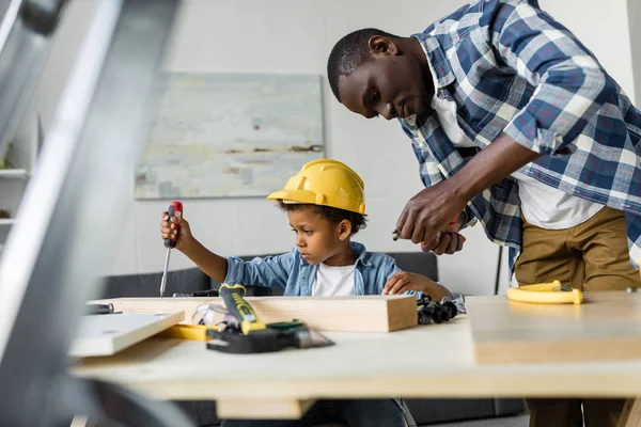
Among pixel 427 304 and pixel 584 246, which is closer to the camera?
pixel 427 304

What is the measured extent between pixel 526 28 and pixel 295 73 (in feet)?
8.32

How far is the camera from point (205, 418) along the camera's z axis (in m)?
2.28

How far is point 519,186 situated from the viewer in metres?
1.38

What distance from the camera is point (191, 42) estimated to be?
3412mm

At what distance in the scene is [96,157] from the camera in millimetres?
301

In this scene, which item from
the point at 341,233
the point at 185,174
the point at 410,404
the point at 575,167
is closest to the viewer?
the point at 575,167

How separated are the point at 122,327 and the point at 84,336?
7 centimetres

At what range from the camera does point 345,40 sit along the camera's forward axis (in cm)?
139

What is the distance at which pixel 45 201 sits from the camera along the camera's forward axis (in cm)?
29

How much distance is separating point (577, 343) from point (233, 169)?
297 centimetres

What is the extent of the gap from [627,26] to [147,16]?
9.69 ft

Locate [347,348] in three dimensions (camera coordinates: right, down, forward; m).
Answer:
(0.03, 0.14, 0.62)

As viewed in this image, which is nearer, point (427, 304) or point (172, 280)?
point (427, 304)

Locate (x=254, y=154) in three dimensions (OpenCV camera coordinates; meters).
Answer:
(-0.36, -0.32, 3.39)

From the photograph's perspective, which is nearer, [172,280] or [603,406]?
[603,406]

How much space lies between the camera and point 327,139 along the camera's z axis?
3521 millimetres

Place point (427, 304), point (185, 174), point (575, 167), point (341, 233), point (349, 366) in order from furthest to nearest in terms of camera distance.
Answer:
point (185, 174), point (341, 233), point (575, 167), point (427, 304), point (349, 366)

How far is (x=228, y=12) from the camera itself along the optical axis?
346 centimetres

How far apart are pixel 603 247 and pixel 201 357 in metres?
0.97

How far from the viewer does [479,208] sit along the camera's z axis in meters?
1.44

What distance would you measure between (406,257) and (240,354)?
2414 mm

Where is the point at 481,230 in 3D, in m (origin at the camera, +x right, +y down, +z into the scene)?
(0.94, 0.10, 3.61)
